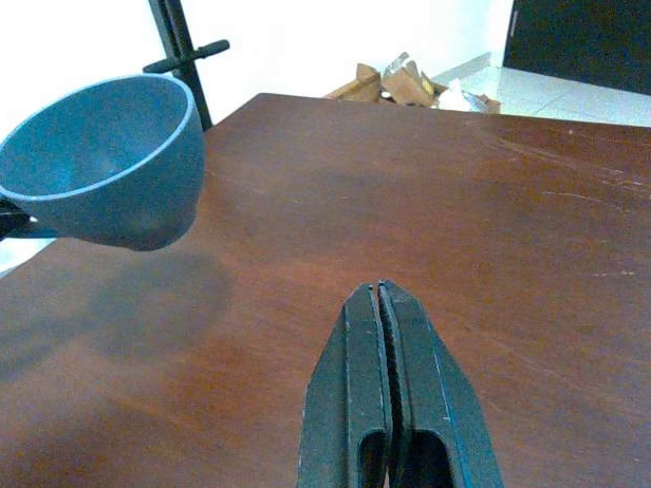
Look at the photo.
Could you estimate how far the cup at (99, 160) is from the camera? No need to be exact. Somewhere near 25 cm.
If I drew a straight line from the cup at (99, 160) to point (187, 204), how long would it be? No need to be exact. About 7 cm apart.
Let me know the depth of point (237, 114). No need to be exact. The camera is 52 cm from point (237, 114).
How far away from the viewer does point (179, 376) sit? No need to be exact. Around 25 cm.
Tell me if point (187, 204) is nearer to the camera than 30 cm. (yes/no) Yes.
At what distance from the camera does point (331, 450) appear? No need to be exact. The depth is 6 cm.
